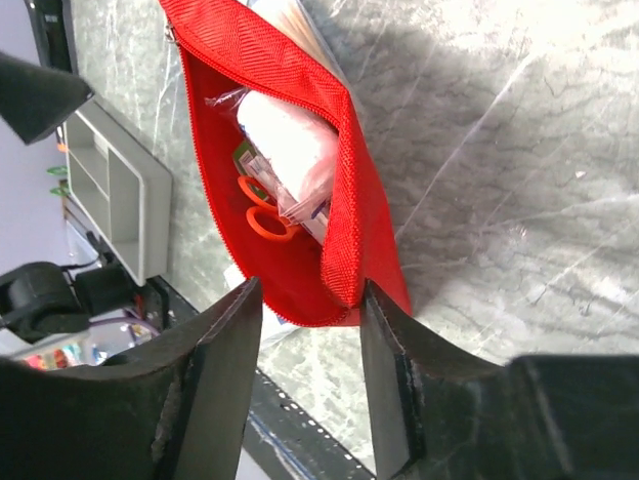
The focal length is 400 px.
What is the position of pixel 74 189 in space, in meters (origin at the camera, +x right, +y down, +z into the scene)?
(-0.350, -0.072, 0.572)

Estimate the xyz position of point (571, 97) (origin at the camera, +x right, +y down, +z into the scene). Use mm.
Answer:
(103, -58, 161)

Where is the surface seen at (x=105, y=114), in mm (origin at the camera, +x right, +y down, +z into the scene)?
(-266, -156, 498)

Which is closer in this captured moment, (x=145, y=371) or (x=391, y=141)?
(x=145, y=371)

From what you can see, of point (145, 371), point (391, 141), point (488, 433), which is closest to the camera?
point (488, 433)

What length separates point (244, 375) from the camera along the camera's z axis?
10.9 cm

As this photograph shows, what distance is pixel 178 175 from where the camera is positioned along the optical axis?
0.410 metres

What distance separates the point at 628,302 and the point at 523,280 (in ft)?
0.135

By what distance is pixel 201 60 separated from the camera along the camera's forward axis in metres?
0.175

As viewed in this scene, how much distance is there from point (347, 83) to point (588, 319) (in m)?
0.174

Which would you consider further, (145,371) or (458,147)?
(458,147)

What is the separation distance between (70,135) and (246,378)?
553mm

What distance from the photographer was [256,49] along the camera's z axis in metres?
0.149

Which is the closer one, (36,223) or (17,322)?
(17,322)

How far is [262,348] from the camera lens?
0.363 metres

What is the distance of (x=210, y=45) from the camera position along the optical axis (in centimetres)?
15.9

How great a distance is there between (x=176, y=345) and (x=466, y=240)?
16.4 cm

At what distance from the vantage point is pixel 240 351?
0.343 feet

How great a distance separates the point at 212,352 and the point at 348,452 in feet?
0.917

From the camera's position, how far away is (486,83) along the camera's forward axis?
0.182 metres

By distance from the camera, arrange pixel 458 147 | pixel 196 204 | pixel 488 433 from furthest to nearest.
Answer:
1. pixel 196 204
2. pixel 458 147
3. pixel 488 433

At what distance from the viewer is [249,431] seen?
422 mm

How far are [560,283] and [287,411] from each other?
26.8 cm
